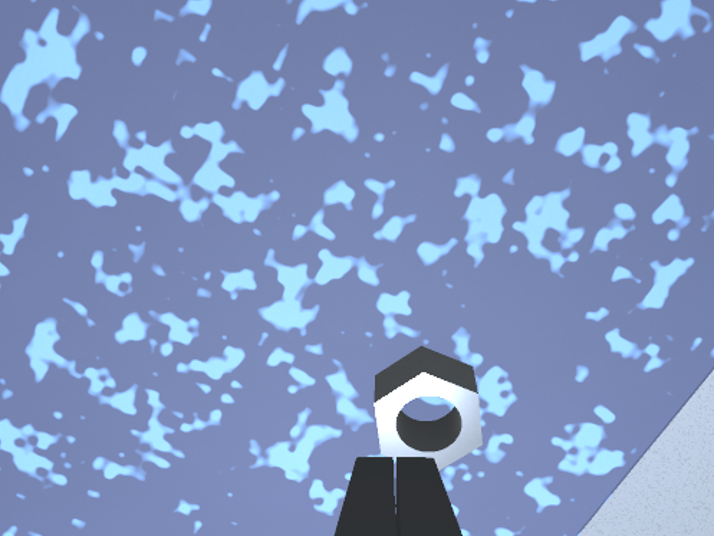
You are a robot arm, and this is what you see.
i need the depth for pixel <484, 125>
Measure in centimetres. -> 18.3 centimetres
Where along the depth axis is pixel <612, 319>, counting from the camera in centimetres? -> 20.1 centimetres
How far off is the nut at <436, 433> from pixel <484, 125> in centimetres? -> 8.1 centimetres
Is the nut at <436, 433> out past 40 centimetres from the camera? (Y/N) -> N
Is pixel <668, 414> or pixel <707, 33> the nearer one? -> Pixel <707, 33>
